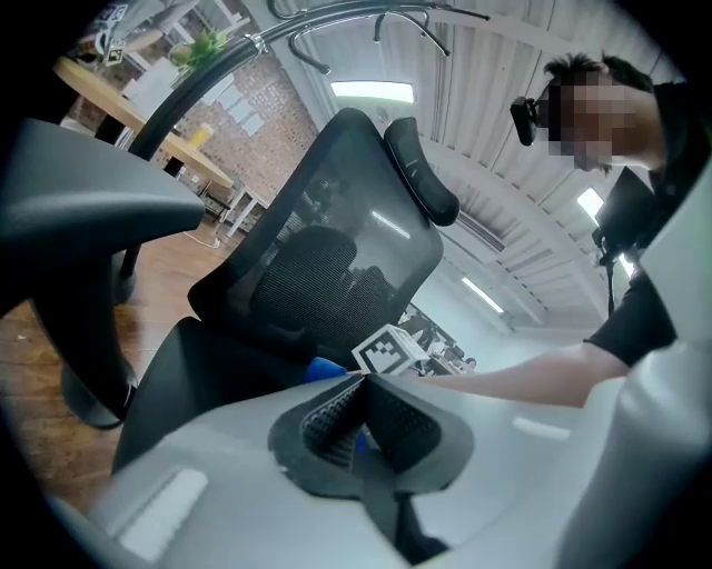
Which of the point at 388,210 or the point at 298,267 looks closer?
the point at 298,267

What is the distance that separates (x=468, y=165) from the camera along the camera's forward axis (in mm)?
1641

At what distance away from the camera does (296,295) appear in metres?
0.305

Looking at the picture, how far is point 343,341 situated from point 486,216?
297.9 centimetres

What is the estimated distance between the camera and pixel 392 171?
365 millimetres

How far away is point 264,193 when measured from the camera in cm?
250.3

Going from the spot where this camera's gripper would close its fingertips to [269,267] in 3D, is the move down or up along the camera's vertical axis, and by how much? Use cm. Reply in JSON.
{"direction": "up", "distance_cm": 8.6}

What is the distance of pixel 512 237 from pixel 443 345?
2.631 metres

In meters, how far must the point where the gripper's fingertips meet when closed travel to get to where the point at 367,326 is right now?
0.319

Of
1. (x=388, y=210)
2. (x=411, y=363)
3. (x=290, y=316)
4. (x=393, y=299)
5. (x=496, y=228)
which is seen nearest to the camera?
(x=411, y=363)

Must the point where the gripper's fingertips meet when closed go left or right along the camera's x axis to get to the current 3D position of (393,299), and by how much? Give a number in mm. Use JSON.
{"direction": "right", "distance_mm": 84}

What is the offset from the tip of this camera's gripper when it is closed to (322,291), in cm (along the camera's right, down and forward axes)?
(-8.4, -4.3, 22.2)

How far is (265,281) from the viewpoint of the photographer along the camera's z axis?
26.4 cm

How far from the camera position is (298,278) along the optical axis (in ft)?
0.970

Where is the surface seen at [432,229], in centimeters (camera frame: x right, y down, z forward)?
(23.2, -18.4, 50.0)

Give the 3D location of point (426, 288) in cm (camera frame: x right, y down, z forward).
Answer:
(167.5, 4.8, 404.5)

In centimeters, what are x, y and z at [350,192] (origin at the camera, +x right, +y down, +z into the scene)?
(-1.8, -18.9, 31.2)

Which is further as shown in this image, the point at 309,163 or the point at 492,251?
the point at 492,251

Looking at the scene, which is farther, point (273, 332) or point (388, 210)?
point (388, 210)

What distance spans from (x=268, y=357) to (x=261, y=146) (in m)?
3.142

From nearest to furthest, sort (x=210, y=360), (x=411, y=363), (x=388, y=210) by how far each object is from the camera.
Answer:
1. (x=411, y=363)
2. (x=210, y=360)
3. (x=388, y=210)

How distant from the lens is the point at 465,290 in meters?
3.679

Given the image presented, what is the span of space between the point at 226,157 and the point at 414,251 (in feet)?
9.771

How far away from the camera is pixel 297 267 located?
0.944 ft

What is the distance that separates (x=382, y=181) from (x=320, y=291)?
28.7 cm

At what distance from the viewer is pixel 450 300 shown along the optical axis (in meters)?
3.837

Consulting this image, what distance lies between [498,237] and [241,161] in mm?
4254
